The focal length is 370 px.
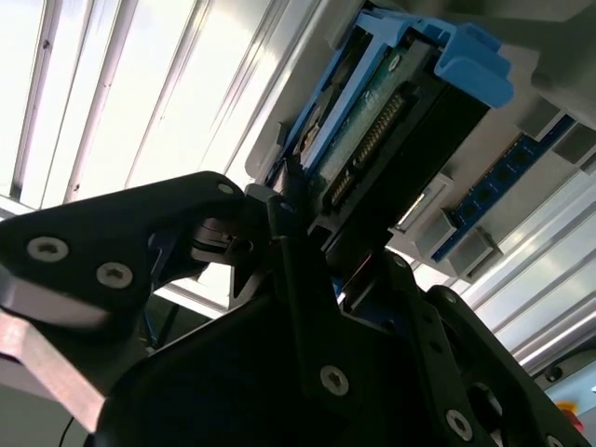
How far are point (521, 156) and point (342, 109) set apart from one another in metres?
0.169

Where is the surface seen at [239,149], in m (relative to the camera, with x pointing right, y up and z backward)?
(-0.042, 0.053, -0.273)

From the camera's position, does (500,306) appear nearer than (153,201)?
No

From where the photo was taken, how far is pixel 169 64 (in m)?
0.243

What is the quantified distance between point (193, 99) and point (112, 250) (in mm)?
207

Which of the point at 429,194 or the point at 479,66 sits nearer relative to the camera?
the point at 479,66

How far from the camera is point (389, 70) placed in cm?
11.3

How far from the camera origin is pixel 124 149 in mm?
277

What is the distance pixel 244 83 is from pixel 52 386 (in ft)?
0.727

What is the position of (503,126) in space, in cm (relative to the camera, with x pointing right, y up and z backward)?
(14.0, 6.5, -24.8)

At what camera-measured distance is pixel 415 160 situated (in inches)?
3.90

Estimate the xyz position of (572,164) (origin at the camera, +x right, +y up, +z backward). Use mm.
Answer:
(200, 42, -265)

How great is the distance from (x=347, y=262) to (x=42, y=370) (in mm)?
82

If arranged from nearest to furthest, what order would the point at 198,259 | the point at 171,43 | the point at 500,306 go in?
1. the point at 198,259
2. the point at 171,43
3. the point at 500,306

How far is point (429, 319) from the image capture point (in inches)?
3.73

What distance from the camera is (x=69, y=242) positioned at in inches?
2.72

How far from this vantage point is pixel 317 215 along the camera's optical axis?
0.115m

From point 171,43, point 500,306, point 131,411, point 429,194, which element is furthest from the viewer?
point 500,306

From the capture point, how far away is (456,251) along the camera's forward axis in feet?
0.988

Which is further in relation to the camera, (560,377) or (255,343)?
(560,377)

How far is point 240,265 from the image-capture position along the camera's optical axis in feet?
0.360

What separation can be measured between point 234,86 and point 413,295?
200mm
